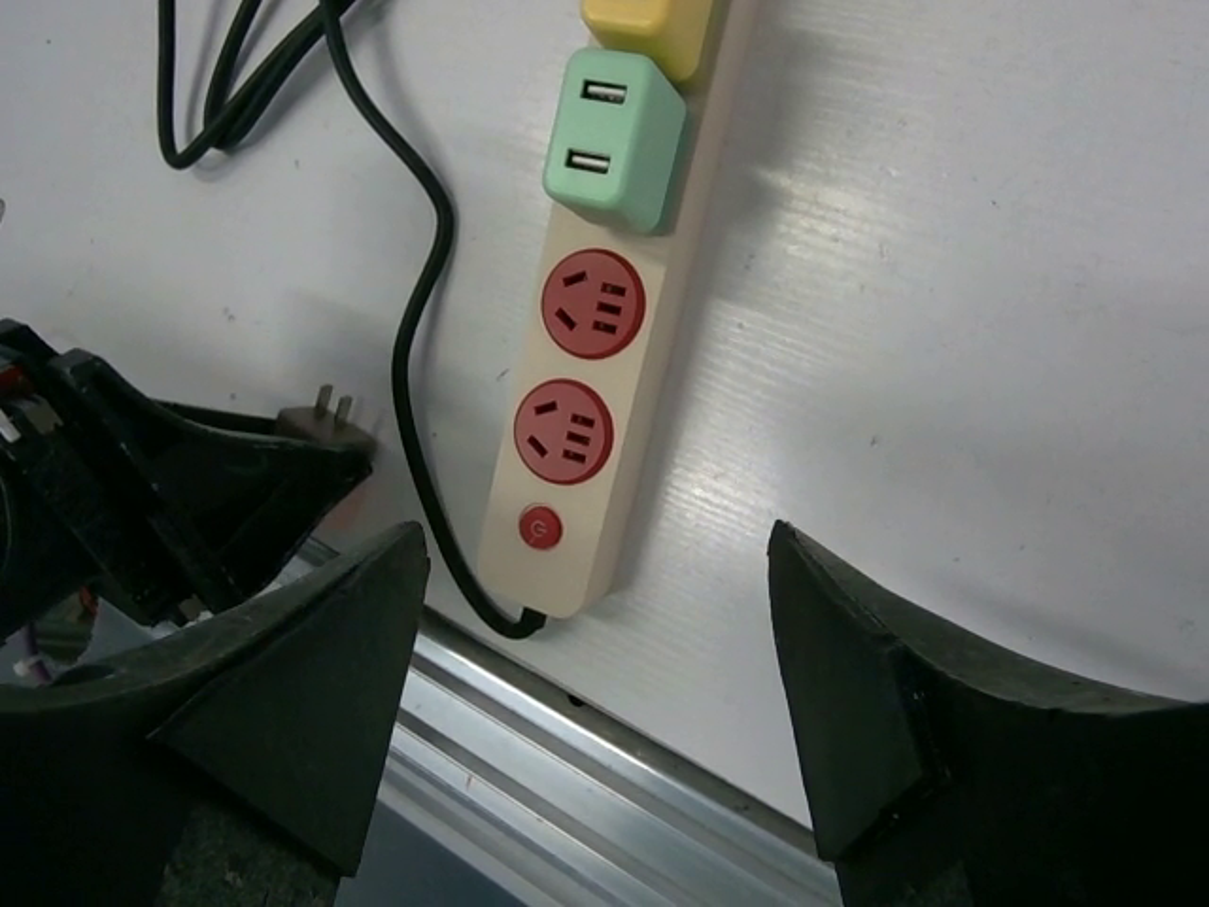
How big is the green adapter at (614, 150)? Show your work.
Physical span ≈ 4.2 cm
Opposite edges: (600, 218), (635, 54)
Span in the image = √((635 - 600)² + (218 - 54)²) = 168 px
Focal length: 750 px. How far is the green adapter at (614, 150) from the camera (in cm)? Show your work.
Depth = focal length · physical span / span in the image = 750 · 4.2 / 168 = 18.8 cm
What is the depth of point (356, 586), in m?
0.111
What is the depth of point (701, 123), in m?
0.232
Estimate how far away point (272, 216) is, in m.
0.349
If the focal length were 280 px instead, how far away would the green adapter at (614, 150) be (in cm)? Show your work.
Depth = focal length · physical span / span in the image = 280 · 4.2 / 168 = 7.0 cm
